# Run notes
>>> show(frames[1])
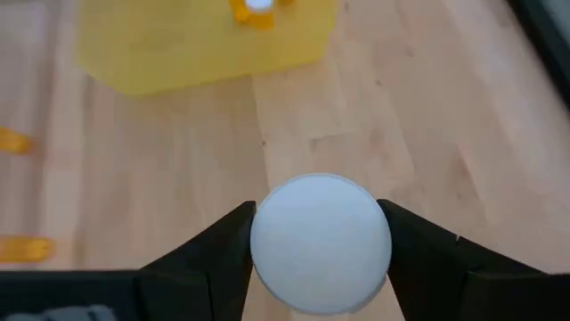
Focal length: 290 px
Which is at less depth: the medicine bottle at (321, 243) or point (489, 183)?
The medicine bottle at (321, 243).
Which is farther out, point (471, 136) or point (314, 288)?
Point (471, 136).
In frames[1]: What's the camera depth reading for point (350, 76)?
31.5 cm.
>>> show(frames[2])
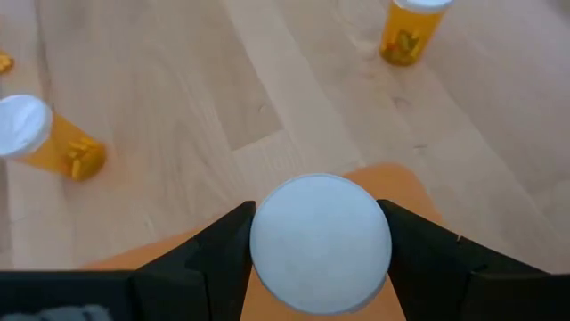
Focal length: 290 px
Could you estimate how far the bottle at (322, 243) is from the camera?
8.8 cm.
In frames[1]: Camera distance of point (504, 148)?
27.5 cm.
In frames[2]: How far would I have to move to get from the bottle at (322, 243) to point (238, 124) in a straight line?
17.5 cm.
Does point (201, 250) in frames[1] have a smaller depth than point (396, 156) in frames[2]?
Yes.
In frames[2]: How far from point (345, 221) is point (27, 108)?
22.0 cm.
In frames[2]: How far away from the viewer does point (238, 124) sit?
24.6 cm.
